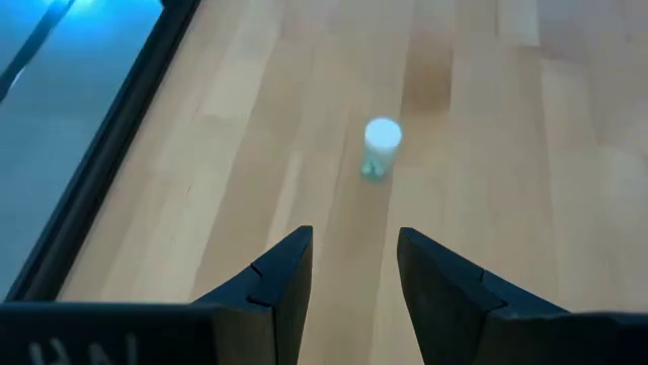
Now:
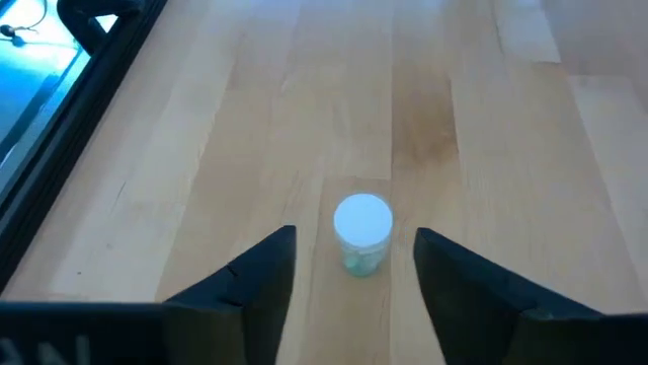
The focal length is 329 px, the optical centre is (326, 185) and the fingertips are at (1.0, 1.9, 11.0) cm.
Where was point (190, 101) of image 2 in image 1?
[248, 45]
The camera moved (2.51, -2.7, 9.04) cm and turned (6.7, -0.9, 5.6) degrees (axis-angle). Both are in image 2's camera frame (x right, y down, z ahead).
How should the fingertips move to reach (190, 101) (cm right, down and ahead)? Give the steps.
Match in image 1: (248, 45)
Lens distortion: small
Without the rotation = (248, 45) rotated by (-6.7, 0.9, -5.6) degrees = (246, 96)
Disparity in x = 246 - 190 = 56 px
Pixels from centre = 246 - 326 = -80 px
Depth = (focal length · move right - pixels from centre · move ahead) / disparity = (329 · 2.51 - (-80) · 9.04) / 56 = (825.79 - (-723.2)) / 56 = 1548.99 / 56 = 27.7 cm
Right of the camera = (x - centre x) · depth / focal length = (190 - 326) · 27.7 / 329 = -11.5 cm
Down from the camera = (y - centre y) · depth / focal length = (101 - 185) · 27.7 / 329 = -7.1 cm
Offset = (right, down, depth) - fingertips = (-11.5, -7.1, 27.7) - (1.0, 1.9, 11.0) = (-12.5, -9.0, 16.7) cm
Between the fingers? no
